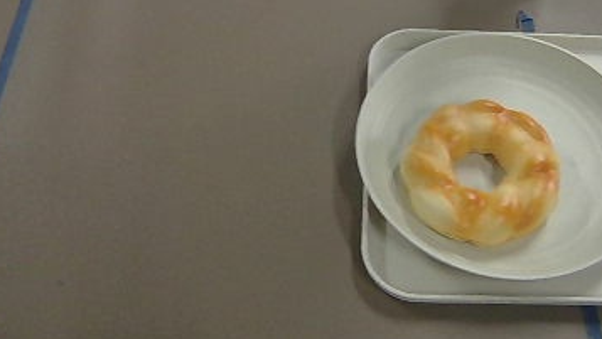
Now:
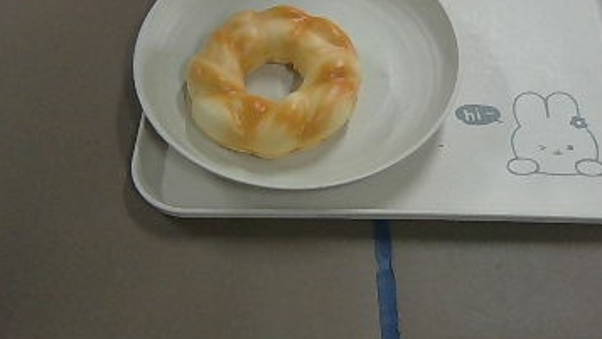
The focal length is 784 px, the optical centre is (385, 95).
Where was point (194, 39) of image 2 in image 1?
[398, 128]
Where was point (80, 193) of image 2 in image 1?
[314, 275]
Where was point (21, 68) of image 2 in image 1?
[241, 152]
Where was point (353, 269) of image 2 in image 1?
out of view
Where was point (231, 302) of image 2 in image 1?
out of view
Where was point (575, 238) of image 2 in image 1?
out of view
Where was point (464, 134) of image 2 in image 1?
out of view
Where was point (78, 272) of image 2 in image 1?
out of view
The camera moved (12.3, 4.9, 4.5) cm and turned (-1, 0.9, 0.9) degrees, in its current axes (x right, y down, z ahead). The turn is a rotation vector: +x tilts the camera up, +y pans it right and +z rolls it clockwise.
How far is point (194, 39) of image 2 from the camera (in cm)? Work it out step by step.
Same point in image 1: (398, 128)
Lens distortion: small
Without the rotation = (398, 128) rotated by (1, -0.9, -0.9) degrees = (386, 114)
Parallax in x = 386 - 194 = 192 px
Pixels from centre = 386 - 385 = 1 px
Depth = (focal length × move right - pixels from centre × move ahead) / parallax = (784 × 12.3 - 1 × 4.5) / 192 = (9643.2 - 4.5) / 192 = 9638.7 / 192 = 50.2 cm
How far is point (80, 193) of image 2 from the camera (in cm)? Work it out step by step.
Same point in image 1: (314, 275)
Lens distortion: small
Without the rotation = (314, 275) rotated by (1, -0.9, -0.9) degrees = (305, 262)
Parallax in x = 305 - 80 = 225 px
Pixels from centre = 305 - 385 = -80 px
Depth = (focal length × move right - pixels from centre × move ahead) / parallax = (784 × 12.3 - (-80) × 4.5) / 225 = (9643.2 - (-360)) / 225 = 10003.2 / 225 = 44.5 cm
